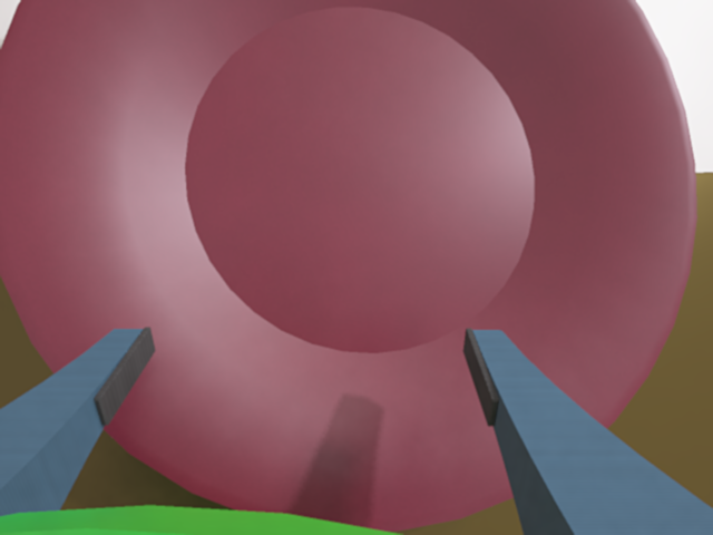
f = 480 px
Prompt: What two moves in the plane perpendicular to the gripper's axis would put the TCP in line with pixel 514,229, in centimetres?
Response: 5.6 to the right, 0.7 up

Prompt: pointing line of jaws within 4 cm of pixel 606,184
Reply YES or NO.
Response: NO

Prompt: Along the tool's pointing axis, how far past the tip is the plate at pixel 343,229, in centimetres? Just the number.
Response: 3.7

Prompt: How far does the plate sit to either side of the jaws, in centimetres?
Response: 0.7 to the right

Prompt: I need to know whether pixel 48,110 is less than 20 cm from the hand's fingertips. Reply YES or NO.
Response: YES

Prompt: How far forward is pixel 514,229, measured from the fingertips along where the gripper points, in centimetres? Just the number.
Response: 4.5

Prompt: How far forward along the approach axis does pixel 606,184 sit relative to the gripper's fingertips, in centimetres? Just the number.
Response: 4.8

